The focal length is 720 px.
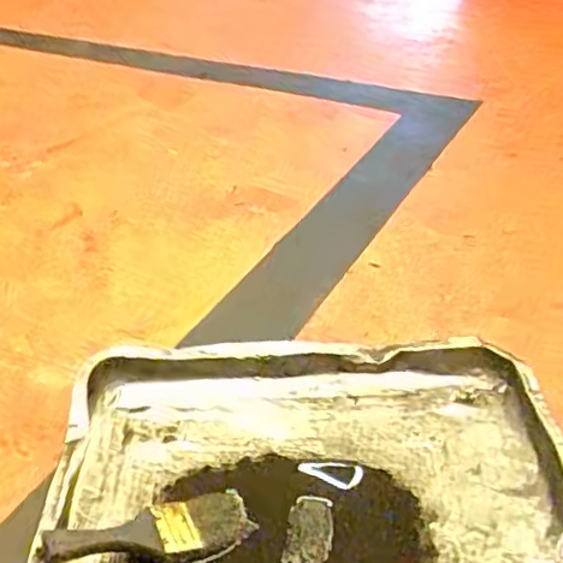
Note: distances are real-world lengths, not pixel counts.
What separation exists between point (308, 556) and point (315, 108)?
843 mm

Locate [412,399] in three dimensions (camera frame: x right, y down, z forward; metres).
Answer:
(0.113, 0.103, 0.633)

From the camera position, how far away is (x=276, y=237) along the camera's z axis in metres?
0.896

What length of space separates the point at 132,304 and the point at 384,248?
0.310 meters

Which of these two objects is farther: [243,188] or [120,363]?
[243,188]

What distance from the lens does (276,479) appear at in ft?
1.918

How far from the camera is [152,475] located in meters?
0.577

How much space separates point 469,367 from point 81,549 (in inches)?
14.01

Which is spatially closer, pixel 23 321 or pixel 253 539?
pixel 253 539

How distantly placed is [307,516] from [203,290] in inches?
13.07

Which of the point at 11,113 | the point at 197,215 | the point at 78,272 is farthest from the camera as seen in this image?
the point at 11,113

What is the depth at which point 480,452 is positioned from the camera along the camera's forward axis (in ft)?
1.926

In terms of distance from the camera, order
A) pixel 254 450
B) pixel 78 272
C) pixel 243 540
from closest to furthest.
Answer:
1. pixel 243 540
2. pixel 254 450
3. pixel 78 272

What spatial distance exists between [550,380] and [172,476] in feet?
1.150

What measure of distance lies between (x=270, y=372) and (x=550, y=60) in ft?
3.430

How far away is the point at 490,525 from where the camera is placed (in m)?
0.535

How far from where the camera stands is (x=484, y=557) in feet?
1.691

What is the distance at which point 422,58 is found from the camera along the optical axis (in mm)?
1451

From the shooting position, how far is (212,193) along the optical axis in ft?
3.272

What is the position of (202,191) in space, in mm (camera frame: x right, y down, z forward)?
(-110, -124, 1003)

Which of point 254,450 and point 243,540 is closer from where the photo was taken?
point 243,540

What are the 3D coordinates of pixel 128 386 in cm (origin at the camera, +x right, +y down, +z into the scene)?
(-13.7, 9.4, 63.3)

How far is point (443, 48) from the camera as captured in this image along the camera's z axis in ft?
4.716
